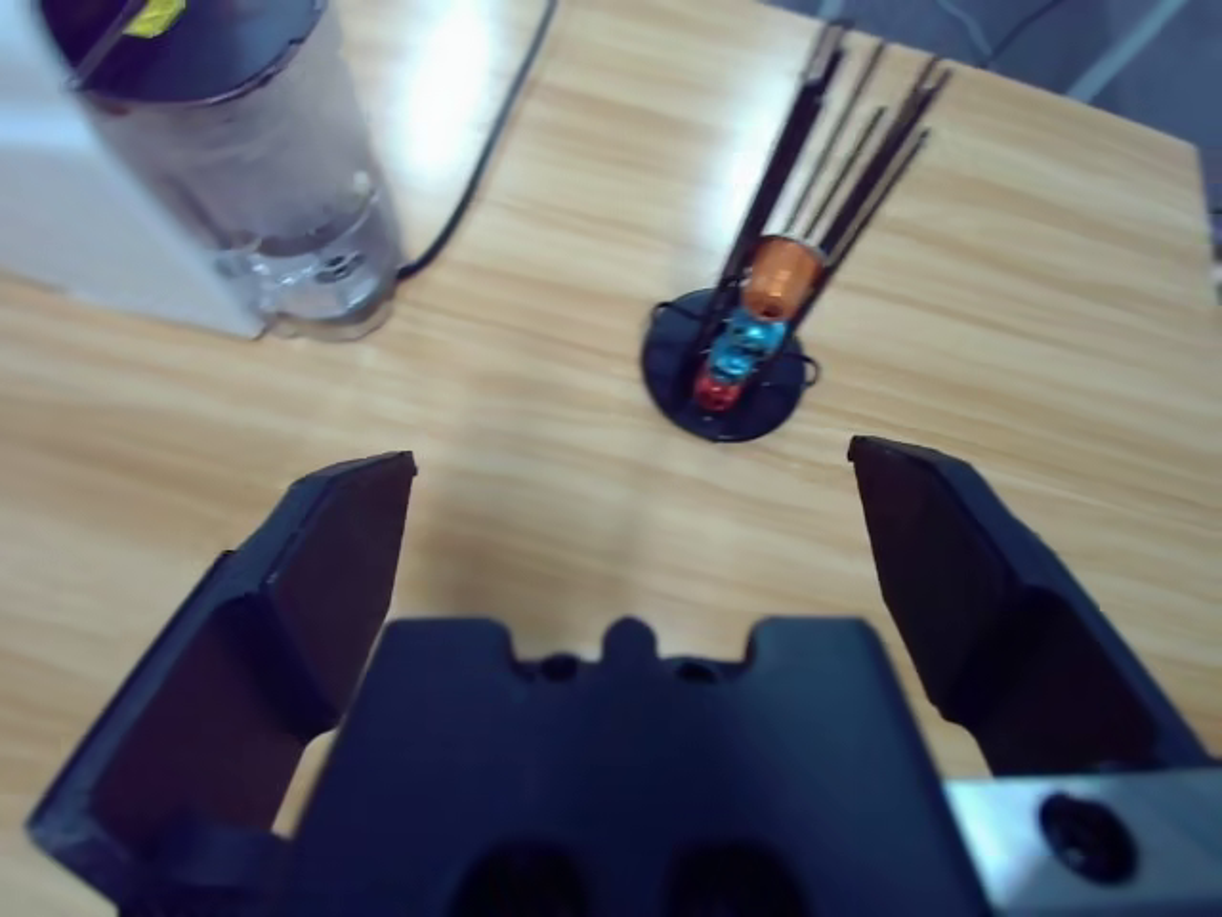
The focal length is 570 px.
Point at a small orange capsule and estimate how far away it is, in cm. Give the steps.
Pixel: (787, 266)
Opposite edges: (753, 264), (807, 296)
Apparent span = sqrt((807 - 753)**2 + (296 - 264)**2) = 63 px
True span ~ 2.7 cm
Depth = focal length * true span / apparent span = 570 * 2.7 / 63 = 24.4 cm
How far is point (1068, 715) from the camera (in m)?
0.07
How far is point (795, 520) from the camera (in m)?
0.35
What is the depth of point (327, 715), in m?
0.08
